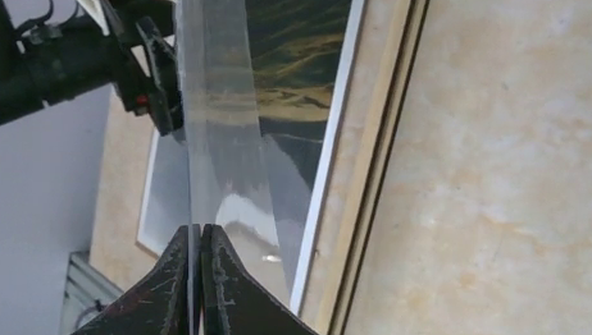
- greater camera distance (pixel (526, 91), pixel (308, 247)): pixel (308, 247)
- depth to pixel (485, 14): 446 millimeters
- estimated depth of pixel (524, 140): 428 millimeters
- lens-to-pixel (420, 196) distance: 480 millimeters
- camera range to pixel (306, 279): 558 millimeters
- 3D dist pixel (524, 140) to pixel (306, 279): 241 millimeters
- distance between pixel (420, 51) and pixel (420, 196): 121 millimeters
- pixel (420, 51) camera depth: 481 millimeters
